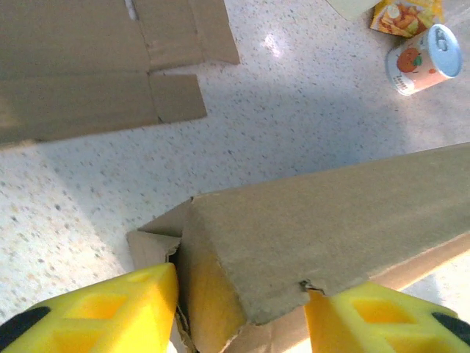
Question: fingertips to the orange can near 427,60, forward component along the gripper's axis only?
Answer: 333 mm

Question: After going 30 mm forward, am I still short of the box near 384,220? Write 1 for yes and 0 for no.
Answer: 0

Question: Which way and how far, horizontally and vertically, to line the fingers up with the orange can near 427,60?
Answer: 243 mm right / 39 mm up

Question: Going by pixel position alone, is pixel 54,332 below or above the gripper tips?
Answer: below

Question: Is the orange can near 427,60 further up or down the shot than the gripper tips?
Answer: up

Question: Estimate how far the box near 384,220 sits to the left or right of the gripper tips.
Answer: 52 mm right

